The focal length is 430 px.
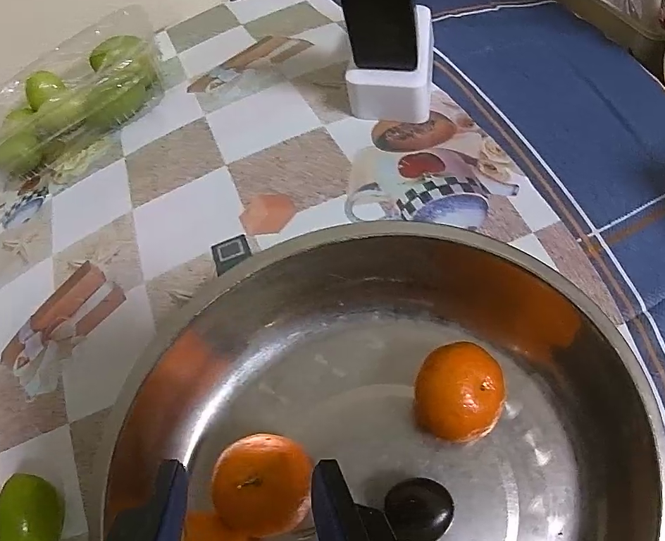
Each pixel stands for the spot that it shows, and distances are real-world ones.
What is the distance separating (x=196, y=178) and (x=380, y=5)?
153 millimetres

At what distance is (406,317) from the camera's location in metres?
0.189

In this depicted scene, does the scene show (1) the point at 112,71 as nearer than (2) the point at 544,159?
No

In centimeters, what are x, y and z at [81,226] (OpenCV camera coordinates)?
(-16.6, -3.6, 25.7)

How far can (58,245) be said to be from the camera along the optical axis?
254 mm

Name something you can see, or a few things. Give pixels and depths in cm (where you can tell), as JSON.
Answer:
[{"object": "steel bowl", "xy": [620, 384]}, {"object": "dark plum", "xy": [418, 508], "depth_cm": 13.5}, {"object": "white block", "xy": [388, 96], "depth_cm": 24.3}]

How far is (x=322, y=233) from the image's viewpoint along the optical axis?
184 millimetres

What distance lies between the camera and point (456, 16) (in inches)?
12.52

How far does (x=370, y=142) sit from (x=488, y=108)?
0.277 ft

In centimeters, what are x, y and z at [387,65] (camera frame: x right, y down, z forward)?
(3.7, -12.3, 23.7)

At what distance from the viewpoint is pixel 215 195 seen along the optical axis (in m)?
0.247

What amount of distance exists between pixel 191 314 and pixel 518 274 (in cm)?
13.6

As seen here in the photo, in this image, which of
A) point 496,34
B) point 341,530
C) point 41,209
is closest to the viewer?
point 341,530

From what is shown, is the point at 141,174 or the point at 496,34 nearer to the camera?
the point at 141,174

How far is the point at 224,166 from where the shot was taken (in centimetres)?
25.9

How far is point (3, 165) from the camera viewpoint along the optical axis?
11.08 inches

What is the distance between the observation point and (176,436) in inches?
6.64

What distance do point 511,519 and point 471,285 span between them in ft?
0.321
